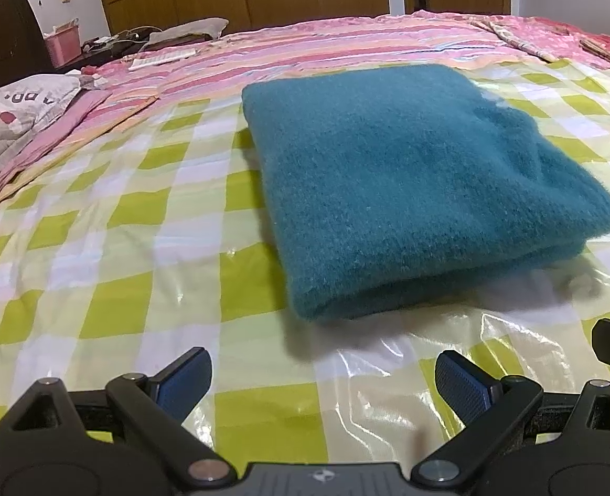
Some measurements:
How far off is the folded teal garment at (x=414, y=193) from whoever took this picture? Its depth is about 21.7cm.
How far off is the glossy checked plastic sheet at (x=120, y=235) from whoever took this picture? Its depth is about 31.1cm.
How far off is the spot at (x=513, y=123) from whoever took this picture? Its depth is about 23.8cm.
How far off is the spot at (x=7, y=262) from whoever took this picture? Its depth is about 32.4cm.
